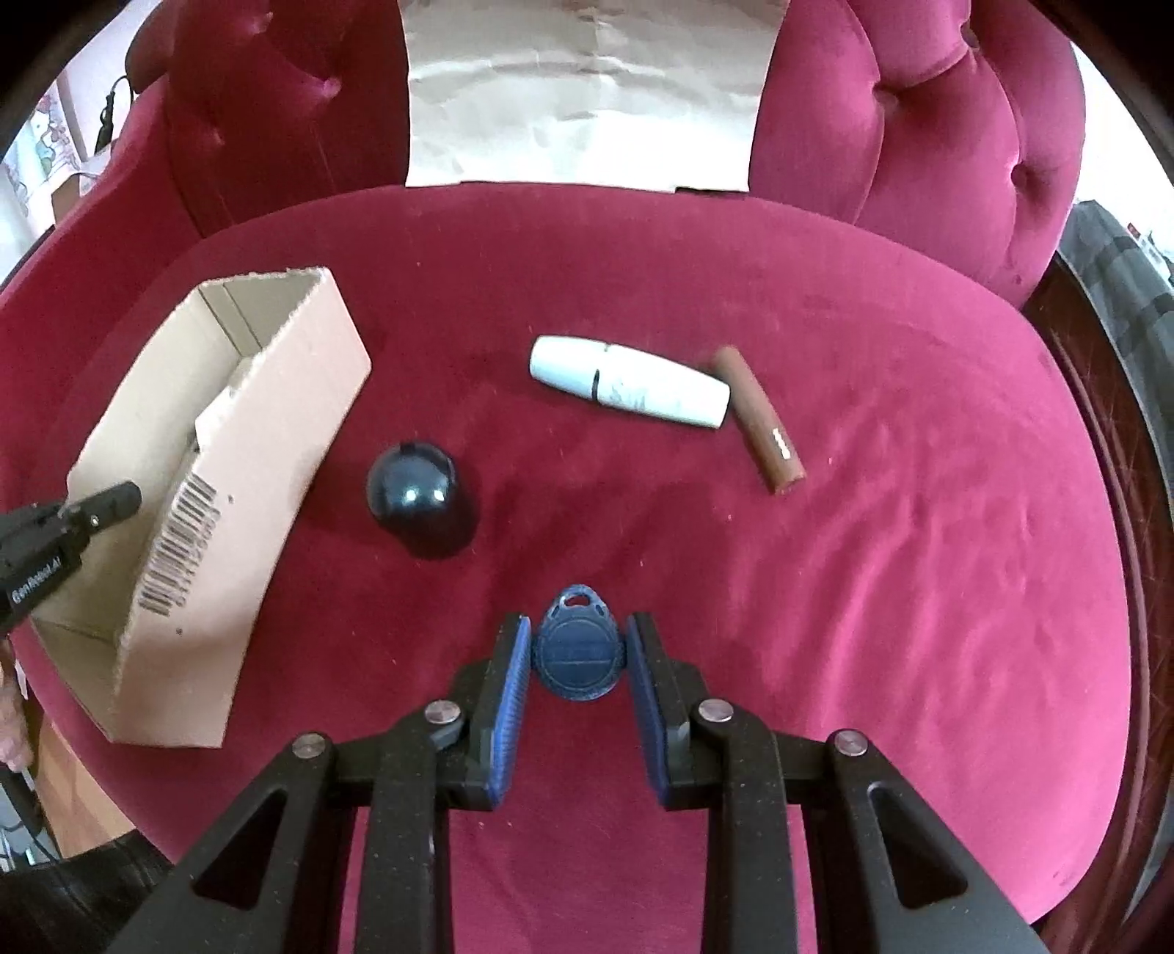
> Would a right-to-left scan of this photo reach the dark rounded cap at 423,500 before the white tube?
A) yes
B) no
B
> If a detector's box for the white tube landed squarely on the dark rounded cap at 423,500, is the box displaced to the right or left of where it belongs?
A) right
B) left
B
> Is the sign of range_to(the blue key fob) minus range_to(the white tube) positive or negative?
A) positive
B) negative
B
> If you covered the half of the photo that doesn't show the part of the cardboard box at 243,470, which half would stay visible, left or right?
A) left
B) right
A
